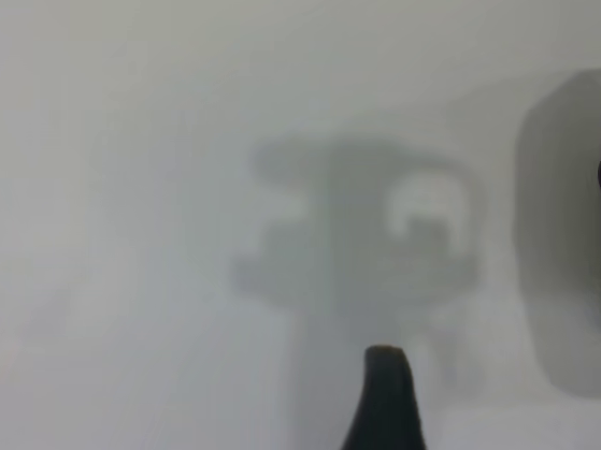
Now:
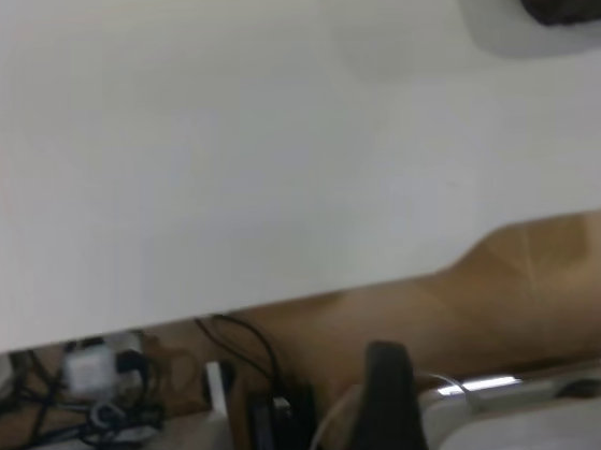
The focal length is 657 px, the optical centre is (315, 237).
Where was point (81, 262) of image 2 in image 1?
out of view
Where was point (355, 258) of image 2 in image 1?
out of view
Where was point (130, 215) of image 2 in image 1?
out of view
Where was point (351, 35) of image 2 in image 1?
[435, 333]
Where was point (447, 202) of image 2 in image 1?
out of view
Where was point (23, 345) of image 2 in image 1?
out of view
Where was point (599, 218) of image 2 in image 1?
out of view
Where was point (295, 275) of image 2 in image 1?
out of view
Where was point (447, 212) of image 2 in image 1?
out of view
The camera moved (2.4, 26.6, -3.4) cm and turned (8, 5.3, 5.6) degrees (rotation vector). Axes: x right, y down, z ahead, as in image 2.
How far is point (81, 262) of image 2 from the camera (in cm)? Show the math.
Same point in image 1: out of view, so can't triangulate
Estimated depth: about 45.8 cm
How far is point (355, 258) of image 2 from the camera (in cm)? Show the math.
Same point in image 1: out of view, so can't triangulate
Estimated depth: about 45.8 cm
